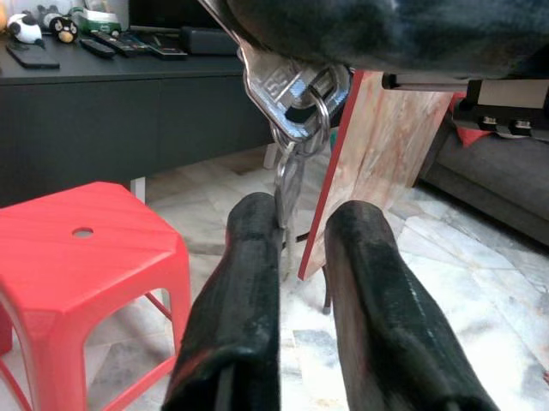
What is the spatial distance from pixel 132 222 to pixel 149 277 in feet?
0.40

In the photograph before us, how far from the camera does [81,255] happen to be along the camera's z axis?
0.54 metres

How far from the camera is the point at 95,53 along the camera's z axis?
95.8 cm

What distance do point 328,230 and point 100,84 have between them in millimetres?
937

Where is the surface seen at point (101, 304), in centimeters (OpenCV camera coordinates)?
(-25.5, 14.2, 51.0)

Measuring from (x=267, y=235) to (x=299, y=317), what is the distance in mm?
1063

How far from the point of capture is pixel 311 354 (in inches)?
38.83

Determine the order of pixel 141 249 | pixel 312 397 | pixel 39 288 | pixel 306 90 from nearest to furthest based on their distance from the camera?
1. pixel 306 90
2. pixel 39 288
3. pixel 141 249
4. pixel 312 397

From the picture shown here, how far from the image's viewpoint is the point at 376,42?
0.251ft

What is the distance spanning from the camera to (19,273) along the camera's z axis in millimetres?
494

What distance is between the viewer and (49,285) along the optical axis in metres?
0.49

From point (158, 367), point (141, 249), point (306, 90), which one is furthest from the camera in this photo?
point (158, 367)

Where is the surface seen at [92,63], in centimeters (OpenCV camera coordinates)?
(-47.6, -37.6, 89.7)

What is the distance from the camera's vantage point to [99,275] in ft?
1.71

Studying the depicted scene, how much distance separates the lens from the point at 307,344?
3.313 ft

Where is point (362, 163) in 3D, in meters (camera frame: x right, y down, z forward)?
(0.213, -0.108, 0.848)

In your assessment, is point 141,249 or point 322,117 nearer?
point 322,117

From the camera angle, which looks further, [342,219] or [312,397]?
[312,397]

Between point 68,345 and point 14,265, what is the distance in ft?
0.46

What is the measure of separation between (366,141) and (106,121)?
673 mm

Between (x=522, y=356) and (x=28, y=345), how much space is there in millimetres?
1381

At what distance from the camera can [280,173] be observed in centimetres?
9.3

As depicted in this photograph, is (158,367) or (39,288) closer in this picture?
(39,288)
